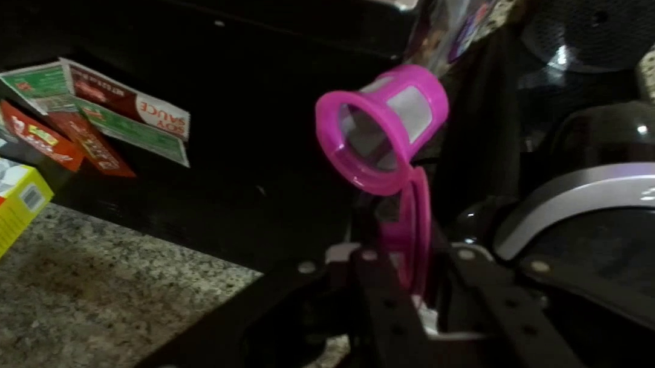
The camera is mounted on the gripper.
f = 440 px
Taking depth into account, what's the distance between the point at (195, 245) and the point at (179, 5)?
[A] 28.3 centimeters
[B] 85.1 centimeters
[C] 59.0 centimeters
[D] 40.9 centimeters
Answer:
A
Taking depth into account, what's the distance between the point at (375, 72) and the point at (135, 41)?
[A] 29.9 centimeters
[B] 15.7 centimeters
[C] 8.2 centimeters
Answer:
B
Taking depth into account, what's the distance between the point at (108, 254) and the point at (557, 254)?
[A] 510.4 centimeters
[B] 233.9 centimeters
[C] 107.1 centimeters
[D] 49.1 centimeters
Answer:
D
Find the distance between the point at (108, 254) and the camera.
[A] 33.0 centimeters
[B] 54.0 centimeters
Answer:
B
